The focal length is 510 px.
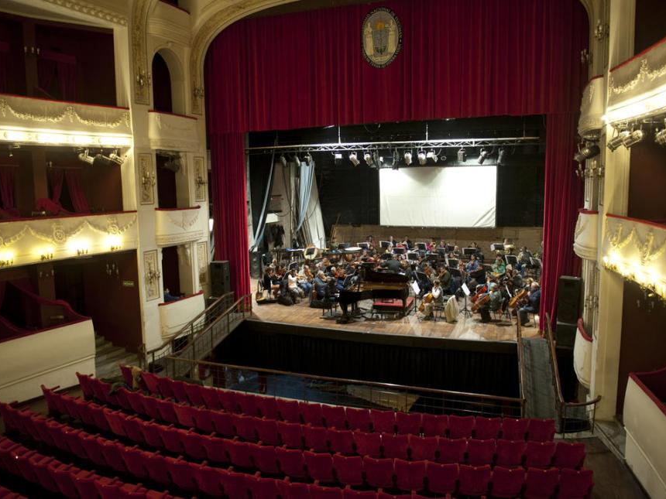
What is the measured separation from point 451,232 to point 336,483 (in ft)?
50.2

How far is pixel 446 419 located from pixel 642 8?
24.9ft

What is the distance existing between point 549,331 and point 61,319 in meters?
11.4

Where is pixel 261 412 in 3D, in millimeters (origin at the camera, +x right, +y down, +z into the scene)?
(-1223, 2795, 8672)

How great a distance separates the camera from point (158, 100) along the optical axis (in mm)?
14909

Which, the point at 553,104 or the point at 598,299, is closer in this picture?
the point at 598,299

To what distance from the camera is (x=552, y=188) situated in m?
12.5

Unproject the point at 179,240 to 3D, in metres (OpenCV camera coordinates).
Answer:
(-4.26, -0.24, 14.08)

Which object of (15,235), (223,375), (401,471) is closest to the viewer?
(401,471)

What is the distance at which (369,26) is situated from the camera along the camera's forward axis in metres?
13.3

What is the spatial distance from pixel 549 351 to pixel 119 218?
34.9 ft

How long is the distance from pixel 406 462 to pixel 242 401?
139 inches

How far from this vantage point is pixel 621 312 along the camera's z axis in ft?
28.9

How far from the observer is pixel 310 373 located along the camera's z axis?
1366 centimetres

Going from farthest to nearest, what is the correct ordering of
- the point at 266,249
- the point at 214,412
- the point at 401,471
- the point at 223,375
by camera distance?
the point at 266,249
the point at 223,375
the point at 214,412
the point at 401,471

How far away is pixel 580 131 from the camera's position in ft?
32.6

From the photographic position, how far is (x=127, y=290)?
1328cm

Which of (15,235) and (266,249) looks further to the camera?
(266,249)

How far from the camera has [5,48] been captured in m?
11.8

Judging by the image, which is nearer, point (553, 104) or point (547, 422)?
point (547, 422)

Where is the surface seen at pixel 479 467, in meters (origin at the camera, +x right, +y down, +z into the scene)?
(1.78, 2.65, 6.13)

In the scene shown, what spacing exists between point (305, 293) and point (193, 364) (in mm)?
4893

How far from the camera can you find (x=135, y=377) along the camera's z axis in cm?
968
